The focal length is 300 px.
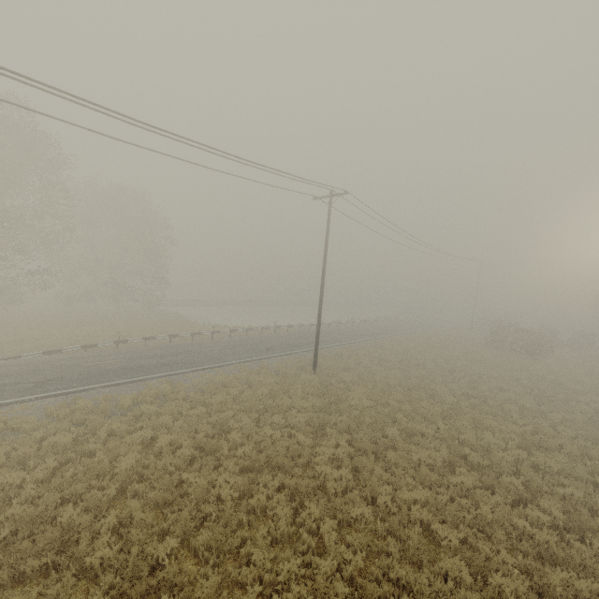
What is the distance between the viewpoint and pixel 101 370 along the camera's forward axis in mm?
17141

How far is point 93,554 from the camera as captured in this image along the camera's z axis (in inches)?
246

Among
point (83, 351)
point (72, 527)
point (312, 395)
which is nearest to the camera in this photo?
point (72, 527)

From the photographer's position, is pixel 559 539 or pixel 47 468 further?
pixel 47 468

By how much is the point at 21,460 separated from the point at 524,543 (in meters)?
14.3

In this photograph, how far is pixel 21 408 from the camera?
12.3 meters

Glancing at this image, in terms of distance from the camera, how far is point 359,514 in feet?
25.8

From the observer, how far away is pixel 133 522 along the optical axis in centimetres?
707

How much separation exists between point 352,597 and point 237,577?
234 centimetres

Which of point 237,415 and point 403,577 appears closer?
point 403,577

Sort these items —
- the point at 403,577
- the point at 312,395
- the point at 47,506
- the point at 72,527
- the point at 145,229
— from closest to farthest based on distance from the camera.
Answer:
1. the point at 403,577
2. the point at 72,527
3. the point at 47,506
4. the point at 312,395
5. the point at 145,229

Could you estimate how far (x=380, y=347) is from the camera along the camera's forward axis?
2981 centimetres

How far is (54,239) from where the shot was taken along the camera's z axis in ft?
91.0

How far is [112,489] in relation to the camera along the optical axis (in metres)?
7.98

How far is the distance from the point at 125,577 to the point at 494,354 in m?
34.0

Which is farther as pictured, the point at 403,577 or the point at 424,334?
the point at 424,334

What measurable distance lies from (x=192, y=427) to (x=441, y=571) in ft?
30.9

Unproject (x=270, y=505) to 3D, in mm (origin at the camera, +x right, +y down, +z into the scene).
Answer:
(-778, 5626, 8164)

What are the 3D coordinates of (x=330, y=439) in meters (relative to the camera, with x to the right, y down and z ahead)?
(1.26, 5.60, 11.99)

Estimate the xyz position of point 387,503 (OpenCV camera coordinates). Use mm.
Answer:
(2425, 5581, 8211)

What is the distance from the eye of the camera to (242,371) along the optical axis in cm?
1931
